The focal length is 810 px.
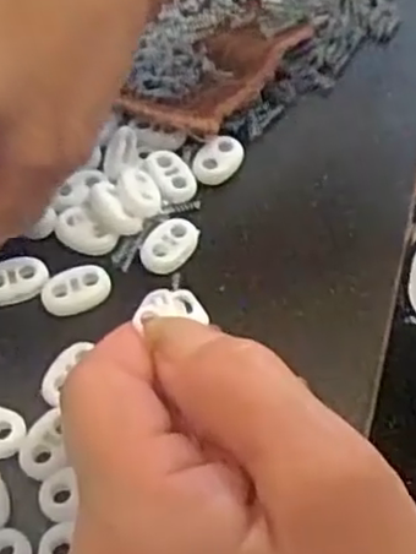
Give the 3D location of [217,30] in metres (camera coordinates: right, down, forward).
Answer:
(0.004, -0.103, 0.337)

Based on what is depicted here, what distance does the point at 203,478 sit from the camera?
0.513 feet

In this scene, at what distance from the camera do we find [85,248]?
278 mm

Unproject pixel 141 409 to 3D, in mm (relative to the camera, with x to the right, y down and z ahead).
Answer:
(-14, 28, 171)

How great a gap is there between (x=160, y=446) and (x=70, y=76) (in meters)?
0.108

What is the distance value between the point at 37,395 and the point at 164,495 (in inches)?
4.04

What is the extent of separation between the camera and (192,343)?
0.600 ft

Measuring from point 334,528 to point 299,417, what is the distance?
0.022m

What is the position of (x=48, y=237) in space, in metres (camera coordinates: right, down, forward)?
(-0.056, -0.014, 0.284)

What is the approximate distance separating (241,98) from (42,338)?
0.118 meters

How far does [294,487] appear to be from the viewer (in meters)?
0.152

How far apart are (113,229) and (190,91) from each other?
0.247 feet

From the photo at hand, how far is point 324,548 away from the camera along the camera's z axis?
14.9 cm

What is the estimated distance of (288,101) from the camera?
12.72 inches

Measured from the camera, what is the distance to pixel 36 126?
0.222m

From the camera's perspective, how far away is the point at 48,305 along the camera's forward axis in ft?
0.868

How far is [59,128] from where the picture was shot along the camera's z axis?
225mm
